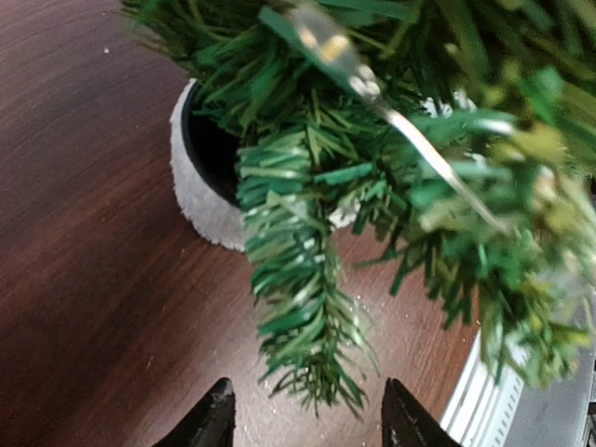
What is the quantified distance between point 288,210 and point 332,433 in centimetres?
17.0

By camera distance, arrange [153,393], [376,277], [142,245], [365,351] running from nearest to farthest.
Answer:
1. [153,393]
2. [142,245]
3. [365,351]
4. [376,277]

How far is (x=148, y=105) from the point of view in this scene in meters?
0.19

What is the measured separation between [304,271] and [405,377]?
0.606 feet

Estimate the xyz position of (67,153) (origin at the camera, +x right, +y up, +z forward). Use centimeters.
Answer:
(-15.0, 5.0, 15.3)

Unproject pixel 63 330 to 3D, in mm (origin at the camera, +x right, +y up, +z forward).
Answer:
(-130, -52, 128)

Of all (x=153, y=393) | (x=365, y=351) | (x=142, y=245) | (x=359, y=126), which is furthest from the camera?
(x=365, y=351)

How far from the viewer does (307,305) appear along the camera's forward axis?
0.289ft

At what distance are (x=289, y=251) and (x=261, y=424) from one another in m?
0.14

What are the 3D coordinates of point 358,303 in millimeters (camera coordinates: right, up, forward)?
(37, -50, 219)

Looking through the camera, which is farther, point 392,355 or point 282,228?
point 392,355

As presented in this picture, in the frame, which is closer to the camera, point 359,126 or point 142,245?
point 359,126

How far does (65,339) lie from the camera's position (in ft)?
0.41

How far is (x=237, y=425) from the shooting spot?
155mm

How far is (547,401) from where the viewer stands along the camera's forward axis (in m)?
0.32

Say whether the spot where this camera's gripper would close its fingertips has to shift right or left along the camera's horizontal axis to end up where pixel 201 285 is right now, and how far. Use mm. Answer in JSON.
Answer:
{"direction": "left", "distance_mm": 62}

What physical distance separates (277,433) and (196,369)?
0.06 m

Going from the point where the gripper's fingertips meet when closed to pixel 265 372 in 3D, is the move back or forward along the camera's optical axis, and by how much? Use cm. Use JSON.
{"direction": "forward", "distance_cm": 8.1}

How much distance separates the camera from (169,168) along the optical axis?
184 mm

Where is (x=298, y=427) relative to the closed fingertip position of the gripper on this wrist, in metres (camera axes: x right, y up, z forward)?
(-0.006, -0.069, 0.078)

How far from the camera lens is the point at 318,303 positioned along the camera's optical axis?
0.09 meters

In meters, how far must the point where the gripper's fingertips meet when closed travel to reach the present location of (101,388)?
0.12

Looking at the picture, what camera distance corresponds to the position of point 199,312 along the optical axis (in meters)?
0.17

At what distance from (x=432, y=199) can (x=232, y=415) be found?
0.09 meters

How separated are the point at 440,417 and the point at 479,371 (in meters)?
0.07

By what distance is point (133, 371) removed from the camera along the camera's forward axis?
14.0 cm
